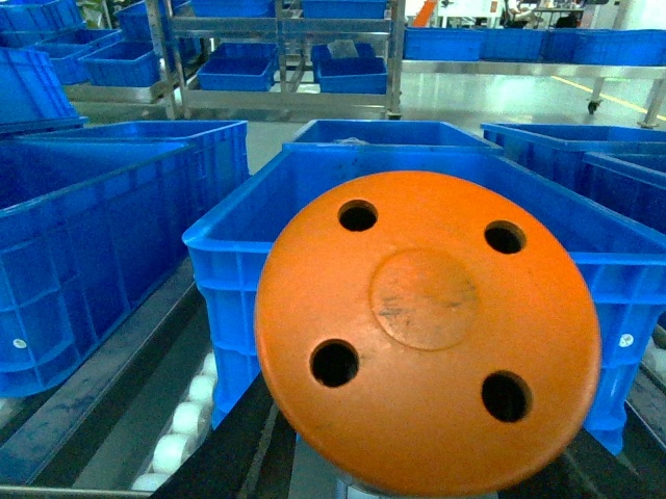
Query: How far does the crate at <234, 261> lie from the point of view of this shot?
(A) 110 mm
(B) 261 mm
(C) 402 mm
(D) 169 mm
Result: (B) 261 mm
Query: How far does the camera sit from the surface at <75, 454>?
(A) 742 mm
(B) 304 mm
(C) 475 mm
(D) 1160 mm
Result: (B) 304 mm
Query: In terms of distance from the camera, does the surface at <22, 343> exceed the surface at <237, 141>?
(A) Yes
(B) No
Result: (B) No
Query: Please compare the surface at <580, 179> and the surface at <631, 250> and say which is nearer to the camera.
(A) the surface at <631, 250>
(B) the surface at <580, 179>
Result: (A) the surface at <631, 250>
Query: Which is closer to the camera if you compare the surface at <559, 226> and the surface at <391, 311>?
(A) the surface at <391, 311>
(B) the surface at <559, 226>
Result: (A) the surface at <391, 311>
